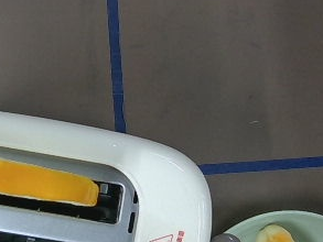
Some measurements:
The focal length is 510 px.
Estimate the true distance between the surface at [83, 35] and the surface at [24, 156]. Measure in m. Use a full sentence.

The distance from the surface at [83, 35] to the surface at [24, 156] is 0.191 metres.

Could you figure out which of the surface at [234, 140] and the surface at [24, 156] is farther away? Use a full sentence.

Between the surface at [24, 156] and the surface at [234, 140], the one that lies farther from the camera is the surface at [234, 140].

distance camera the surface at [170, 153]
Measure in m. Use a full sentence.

Judging by eye, the surface at [170, 153] is 0.330 metres from the camera.

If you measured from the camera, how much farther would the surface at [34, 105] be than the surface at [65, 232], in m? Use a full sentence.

The distance from the camera to the surface at [34, 105] exceeds that to the surface at [65, 232] by 0.154 metres.

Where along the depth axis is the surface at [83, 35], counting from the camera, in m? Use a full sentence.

In this image, the depth of the surface at [83, 35] is roughly 0.476 metres.

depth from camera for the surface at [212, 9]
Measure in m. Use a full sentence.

The distance from the camera to the surface at [212, 9] is 0.490 metres.

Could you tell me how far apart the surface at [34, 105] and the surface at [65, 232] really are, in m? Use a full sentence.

A string stretched from the surface at [34, 105] to the surface at [65, 232] would measure 0.185 metres.

